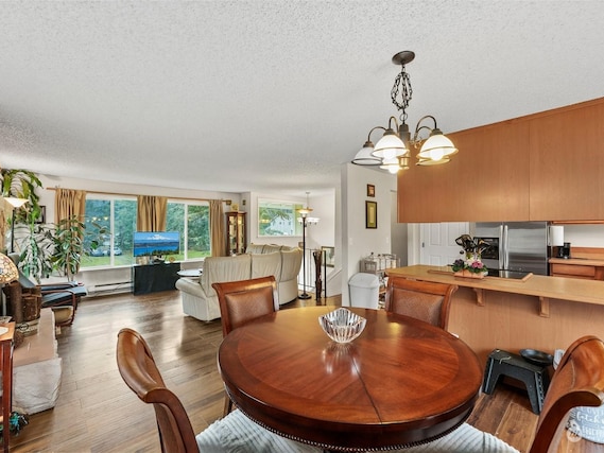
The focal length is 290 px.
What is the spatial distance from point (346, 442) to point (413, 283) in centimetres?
140

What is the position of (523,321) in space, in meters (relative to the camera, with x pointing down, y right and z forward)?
(0.79, 1.85, 2.39)

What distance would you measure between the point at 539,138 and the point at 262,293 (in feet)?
9.07

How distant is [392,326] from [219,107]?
211 cm

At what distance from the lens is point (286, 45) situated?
158cm

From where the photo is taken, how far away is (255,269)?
4.52 meters

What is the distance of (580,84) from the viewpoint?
1.99 m

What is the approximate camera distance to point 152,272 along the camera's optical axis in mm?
6035

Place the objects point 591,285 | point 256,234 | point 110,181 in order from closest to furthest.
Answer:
point 591,285 → point 110,181 → point 256,234

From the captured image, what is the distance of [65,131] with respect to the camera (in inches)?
117

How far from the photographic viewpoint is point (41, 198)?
211 inches

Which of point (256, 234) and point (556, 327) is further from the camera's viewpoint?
point (256, 234)

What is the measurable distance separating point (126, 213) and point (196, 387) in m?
5.11

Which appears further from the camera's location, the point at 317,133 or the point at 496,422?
the point at 317,133

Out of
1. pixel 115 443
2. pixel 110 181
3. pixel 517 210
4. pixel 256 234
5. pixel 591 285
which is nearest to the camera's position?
pixel 115 443

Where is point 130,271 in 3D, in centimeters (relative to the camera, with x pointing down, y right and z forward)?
(96, -368, 629)

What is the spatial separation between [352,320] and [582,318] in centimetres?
193

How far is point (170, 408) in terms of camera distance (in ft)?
2.44

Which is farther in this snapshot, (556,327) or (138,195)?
(138,195)

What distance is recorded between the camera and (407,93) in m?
2.08

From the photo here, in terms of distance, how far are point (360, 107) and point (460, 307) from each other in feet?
6.74

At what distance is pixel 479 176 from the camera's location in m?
2.94

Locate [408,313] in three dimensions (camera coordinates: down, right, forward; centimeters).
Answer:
(60, 74, 201)
